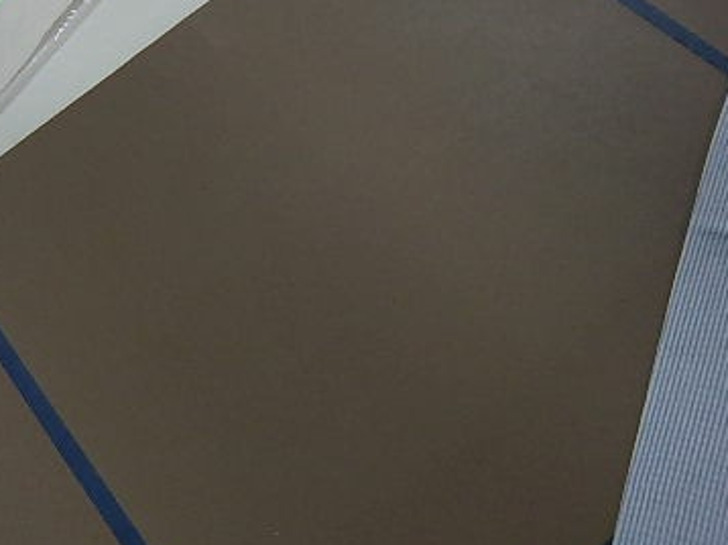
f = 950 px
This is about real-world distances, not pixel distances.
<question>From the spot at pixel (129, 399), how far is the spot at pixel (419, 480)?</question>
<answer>15.7 centimetres.</answer>
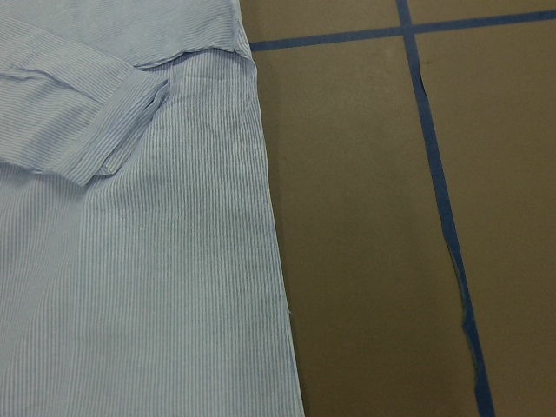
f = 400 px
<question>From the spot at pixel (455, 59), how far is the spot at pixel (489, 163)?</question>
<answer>10.0 centimetres.</answer>
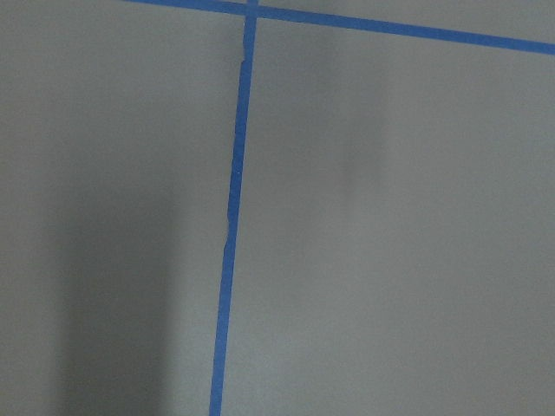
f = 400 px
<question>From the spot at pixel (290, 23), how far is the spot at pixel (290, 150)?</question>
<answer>11.0 centimetres.</answer>
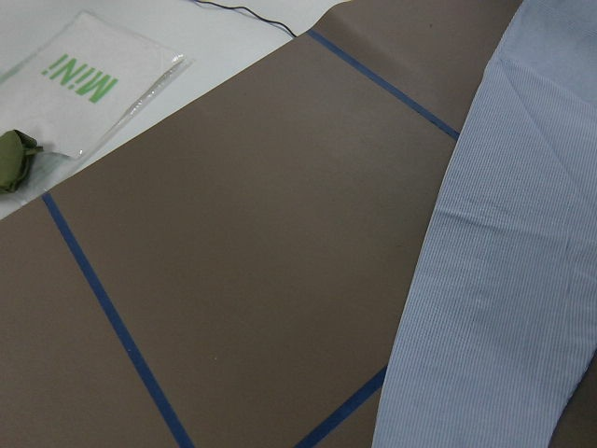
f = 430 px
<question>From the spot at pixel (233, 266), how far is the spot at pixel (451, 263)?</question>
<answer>21.2 centimetres.</answer>
